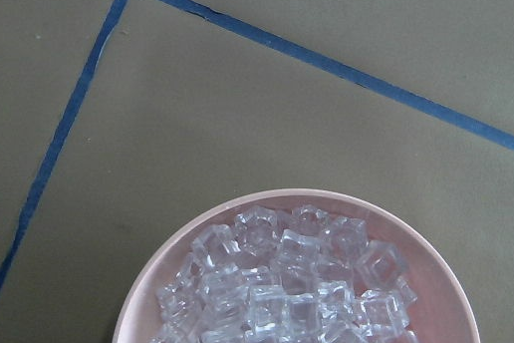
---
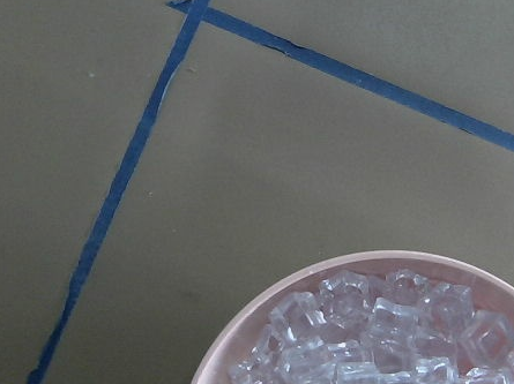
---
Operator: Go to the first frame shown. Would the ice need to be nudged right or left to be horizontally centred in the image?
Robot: Left
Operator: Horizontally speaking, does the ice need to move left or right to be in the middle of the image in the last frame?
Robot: Left
